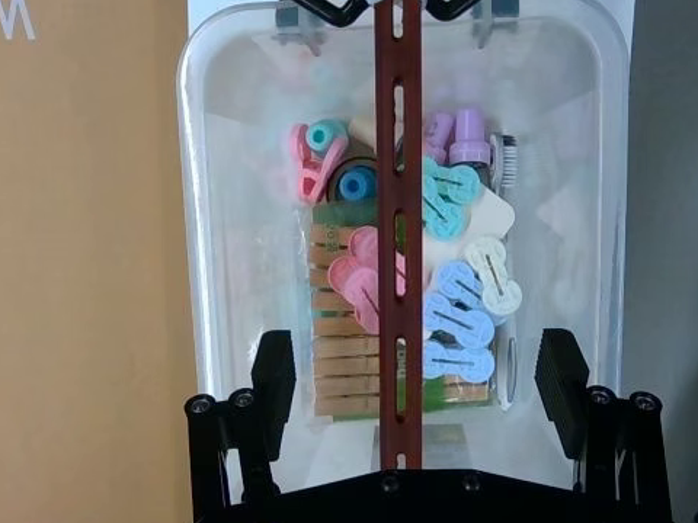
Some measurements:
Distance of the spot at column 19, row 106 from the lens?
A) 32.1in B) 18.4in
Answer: B
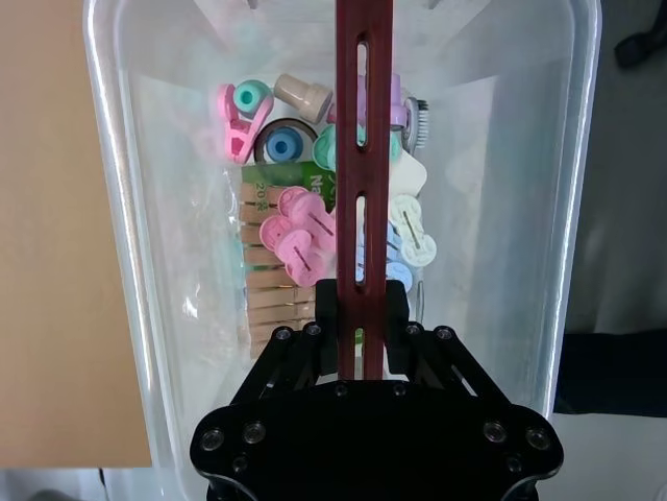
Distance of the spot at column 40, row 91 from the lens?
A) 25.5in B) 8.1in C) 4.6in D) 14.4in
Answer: D
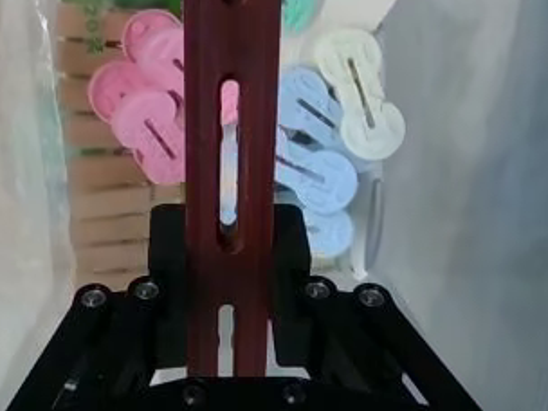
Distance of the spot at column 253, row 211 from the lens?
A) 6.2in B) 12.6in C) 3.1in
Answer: A
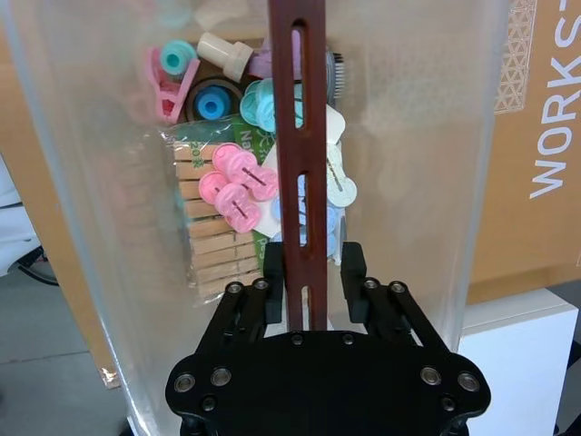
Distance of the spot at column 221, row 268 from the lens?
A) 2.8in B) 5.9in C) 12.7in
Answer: C
